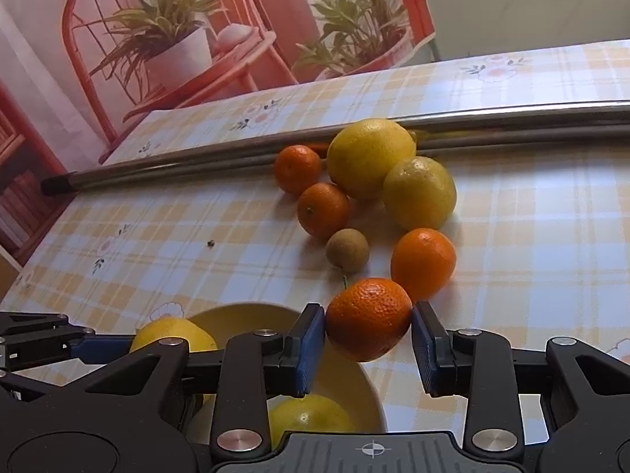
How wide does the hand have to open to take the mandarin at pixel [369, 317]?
0.029m, roughly.
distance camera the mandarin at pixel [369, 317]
The camera is 0.132m from the mandarin at pixel [369, 317].
